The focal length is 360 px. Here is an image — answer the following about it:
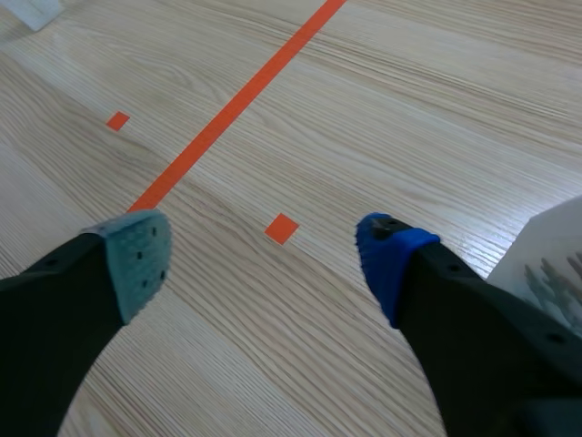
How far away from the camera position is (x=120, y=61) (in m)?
0.41

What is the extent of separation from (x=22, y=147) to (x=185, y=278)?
0.854ft

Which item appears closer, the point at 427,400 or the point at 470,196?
the point at 427,400

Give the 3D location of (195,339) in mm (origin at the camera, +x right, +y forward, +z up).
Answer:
(-71, 249, -86)

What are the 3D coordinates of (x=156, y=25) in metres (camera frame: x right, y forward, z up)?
(-0.169, 0.425, 0.231)

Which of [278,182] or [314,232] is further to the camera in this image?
[278,182]

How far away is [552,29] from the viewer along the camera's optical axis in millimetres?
311

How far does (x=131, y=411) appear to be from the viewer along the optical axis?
0.24 metres

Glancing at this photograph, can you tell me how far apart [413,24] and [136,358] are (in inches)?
15.02

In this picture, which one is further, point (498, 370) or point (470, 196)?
point (470, 196)

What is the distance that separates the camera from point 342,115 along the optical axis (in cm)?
31.3

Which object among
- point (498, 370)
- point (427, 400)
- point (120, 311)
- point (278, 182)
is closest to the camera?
point (498, 370)

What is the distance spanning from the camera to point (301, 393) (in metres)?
0.22

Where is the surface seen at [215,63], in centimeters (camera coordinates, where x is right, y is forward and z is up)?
(-8.6, 37.5, 16.2)

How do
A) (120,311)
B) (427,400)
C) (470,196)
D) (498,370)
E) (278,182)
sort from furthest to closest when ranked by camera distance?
(278,182), (470,196), (427,400), (120,311), (498,370)

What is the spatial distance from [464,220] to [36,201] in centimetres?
37.7

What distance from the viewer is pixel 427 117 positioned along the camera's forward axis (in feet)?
0.97

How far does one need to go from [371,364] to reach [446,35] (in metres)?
0.30

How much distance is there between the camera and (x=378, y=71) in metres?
0.33

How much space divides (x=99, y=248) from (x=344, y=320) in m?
0.17

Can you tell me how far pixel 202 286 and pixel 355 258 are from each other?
0.378 ft

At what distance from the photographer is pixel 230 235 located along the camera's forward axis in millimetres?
281

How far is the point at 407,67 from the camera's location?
32.3 centimetres
